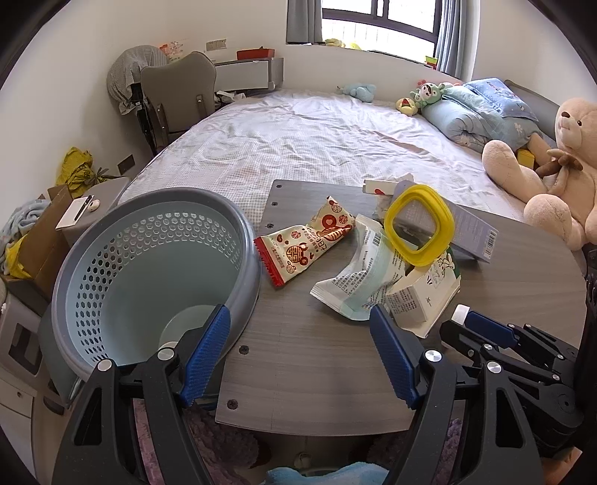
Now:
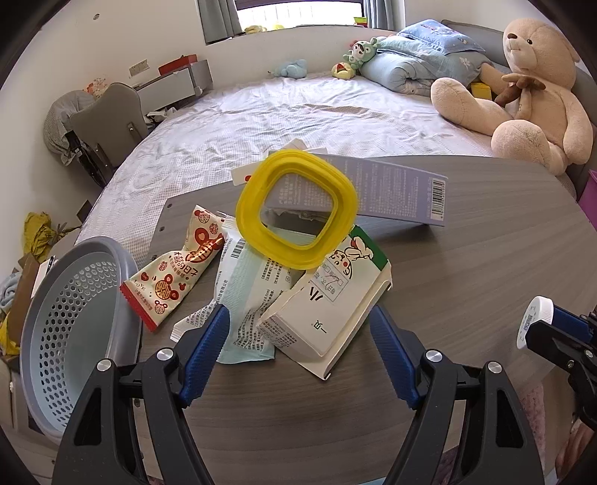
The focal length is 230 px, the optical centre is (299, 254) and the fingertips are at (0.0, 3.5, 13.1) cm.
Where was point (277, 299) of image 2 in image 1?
[399, 280]
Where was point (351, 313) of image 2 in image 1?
[441, 299]
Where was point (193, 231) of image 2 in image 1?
[322, 215]
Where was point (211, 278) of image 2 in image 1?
[332, 256]
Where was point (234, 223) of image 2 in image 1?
[367, 220]
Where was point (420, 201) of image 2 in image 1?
[480, 242]
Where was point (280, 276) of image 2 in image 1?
[401, 265]
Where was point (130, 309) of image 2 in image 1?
[259, 263]
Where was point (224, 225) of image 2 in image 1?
[358, 219]
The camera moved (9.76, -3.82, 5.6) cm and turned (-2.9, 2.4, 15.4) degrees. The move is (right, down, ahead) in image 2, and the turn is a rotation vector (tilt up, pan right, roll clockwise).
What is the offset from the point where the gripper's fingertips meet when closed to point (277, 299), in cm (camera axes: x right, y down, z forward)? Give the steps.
Match in image 1: (399, 280)
Lens distortion: too large to triangulate
Depth by eye ~ 13.6 cm
Right of the camera = (x - centre x) * depth / focal length = (277 - 299) * 13.6 / 230 = -1.3 cm
Down from the camera = (y - centre y) * depth / focal length = (299 - 254) * 13.6 / 230 = 2.7 cm
Offset = (right, down, depth) - fingertips = (-1.3, 2.7, 13.6) - (0.0, 3.5, 13.1) = (-1.3, -0.8, 0.5) cm
Is that point where the fingertips would close? maybe
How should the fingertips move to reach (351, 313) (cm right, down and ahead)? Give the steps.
Match in image 1: (441, 299)
Lens distortion: too large to triangulate
Depth by eye ~ 13.0 cm
Right of the camera ~ 3.0 cm
Down from the camera ~ 3.5 cm
Offset = (right, down, depth) - fingertips = (3.0, 3.5, 13.0) - (0.0, 3.5, 13.1) = (3.0, 0.0, -0.1) cm
Is that point where the fingertips would close? maybe
